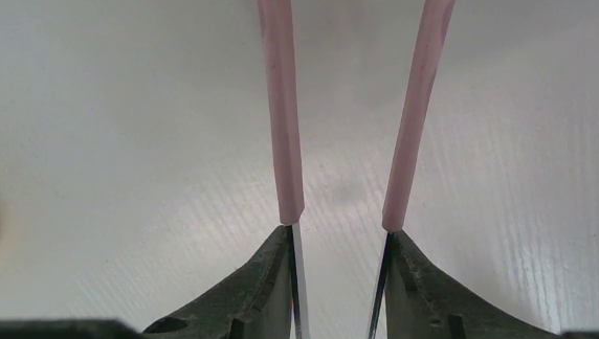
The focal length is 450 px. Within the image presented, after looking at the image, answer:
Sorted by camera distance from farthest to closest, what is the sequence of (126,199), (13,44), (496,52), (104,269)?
(104,269) > (126,199) > (13,44) > (496,52)

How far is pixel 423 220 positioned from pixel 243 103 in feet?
0.314

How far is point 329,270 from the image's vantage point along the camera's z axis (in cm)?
22.4

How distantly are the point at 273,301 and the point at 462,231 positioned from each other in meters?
0.137

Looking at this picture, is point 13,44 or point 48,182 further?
point 48,182

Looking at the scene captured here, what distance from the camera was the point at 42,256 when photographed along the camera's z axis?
0.783ft

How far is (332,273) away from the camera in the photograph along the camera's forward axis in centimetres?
22.5

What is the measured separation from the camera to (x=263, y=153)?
19.7 cm

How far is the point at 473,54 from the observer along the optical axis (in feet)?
0.547

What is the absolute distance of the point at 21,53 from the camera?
0.188m

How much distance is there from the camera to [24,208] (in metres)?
0.224

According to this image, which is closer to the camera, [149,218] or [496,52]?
[496,52]

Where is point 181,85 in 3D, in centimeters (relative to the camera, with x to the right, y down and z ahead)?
(-4.6, -3.3, 18.6)

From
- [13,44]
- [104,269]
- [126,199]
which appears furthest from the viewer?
[104,269]

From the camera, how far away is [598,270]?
0.679 feet

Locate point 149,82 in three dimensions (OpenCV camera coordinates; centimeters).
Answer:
(-5.9, -3.5, 18.7)

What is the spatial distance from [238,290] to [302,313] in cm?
15.8

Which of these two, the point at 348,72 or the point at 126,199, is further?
the point at 126,199

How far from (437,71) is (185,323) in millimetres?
136

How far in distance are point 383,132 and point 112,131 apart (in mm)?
114

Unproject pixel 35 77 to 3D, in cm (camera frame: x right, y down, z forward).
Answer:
(-10.5, -3.6, 19.2)

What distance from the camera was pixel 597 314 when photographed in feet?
0.723

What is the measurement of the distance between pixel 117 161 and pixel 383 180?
0.117 metres
